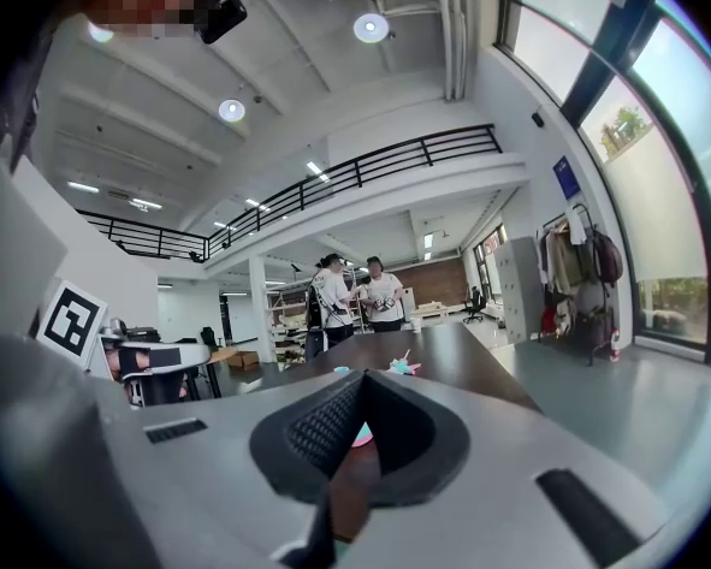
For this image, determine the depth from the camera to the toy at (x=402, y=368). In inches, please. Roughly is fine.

It's roughly 21 inches from the lens.

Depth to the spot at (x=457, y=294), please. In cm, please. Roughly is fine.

Maybe 554 centimeters.

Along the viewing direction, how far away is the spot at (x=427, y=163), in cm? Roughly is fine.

I'd estimate 250 centimeters.

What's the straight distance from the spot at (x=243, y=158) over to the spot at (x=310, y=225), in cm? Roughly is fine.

About 370 centimeters.

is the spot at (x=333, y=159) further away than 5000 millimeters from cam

No

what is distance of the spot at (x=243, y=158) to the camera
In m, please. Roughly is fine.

It's 4.15 meters away.

